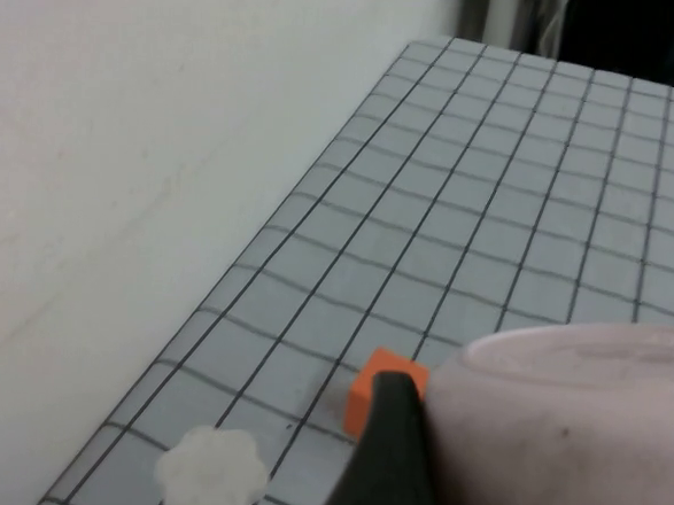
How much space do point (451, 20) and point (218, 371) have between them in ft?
2.021

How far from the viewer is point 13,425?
1.020ft

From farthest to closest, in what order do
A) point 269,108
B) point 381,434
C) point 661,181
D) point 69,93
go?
1. point 661,181
2. point 269,108
3. point 69,93
4. point 381,434

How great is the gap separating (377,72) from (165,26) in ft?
1.149

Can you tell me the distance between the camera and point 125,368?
1.269ft

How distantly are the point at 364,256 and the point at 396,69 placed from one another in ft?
0.910

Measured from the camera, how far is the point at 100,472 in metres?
0.362

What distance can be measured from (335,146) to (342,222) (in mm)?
99

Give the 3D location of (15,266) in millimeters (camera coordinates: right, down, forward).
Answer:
(-126, 6, 278)

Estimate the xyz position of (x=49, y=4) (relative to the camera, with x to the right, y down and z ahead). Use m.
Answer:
(-0.103, -0.089, 0.253)

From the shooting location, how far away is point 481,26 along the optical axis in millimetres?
1004

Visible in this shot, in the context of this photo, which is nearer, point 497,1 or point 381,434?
point 381,434

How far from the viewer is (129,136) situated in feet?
1.054

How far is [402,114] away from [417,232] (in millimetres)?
163

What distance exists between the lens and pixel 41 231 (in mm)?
286

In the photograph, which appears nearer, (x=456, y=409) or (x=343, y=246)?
(x=456, y=409)

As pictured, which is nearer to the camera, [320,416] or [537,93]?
[320,416]

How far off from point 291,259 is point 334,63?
0.541 ft

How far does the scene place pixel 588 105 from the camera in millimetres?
655

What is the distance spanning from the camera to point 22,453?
0.325 metres

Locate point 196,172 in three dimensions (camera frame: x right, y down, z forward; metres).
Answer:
(-0.078, -0.045, 0.390)

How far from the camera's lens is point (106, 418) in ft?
1.268

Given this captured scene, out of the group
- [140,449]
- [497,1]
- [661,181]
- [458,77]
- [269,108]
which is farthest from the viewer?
[497,1]
